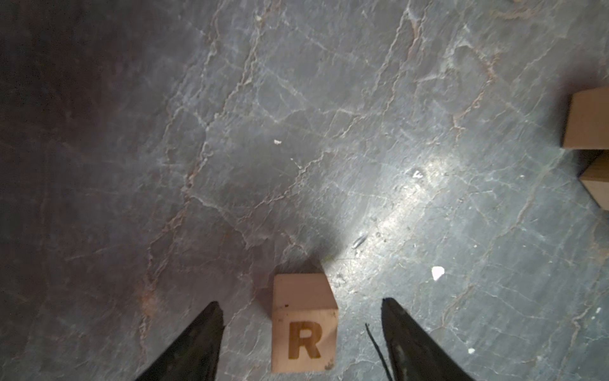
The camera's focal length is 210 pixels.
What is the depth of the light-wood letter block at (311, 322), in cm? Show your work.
Real size ≈ 3.0 cm
Opposite edges: (272, 322), (337, 323)
Apparent size = √((337 - 272)² + (323 - 322)²) = 65 px
Distance = focal length · real size / apparent size = 210 · 3.0 / 65 = 9.7 cm
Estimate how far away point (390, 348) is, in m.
0.089
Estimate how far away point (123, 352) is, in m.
0.120
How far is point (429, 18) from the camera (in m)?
0.108
